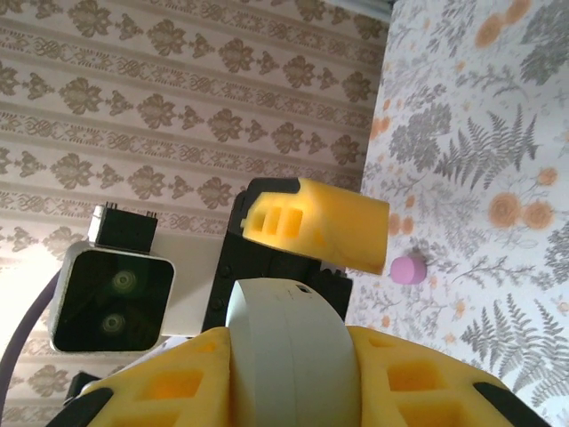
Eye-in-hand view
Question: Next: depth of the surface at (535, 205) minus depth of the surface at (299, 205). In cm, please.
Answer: 23.6

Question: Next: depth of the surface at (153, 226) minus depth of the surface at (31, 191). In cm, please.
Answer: -48.2

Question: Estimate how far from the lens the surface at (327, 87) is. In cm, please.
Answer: 76.1

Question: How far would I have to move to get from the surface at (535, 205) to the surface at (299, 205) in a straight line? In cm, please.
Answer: 34.5

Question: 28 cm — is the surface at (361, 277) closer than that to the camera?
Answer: no

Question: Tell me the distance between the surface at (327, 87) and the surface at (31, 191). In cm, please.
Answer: 62.5

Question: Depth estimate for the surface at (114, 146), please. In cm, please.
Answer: 66.9

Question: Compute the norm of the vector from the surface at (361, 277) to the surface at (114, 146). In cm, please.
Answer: 54.3

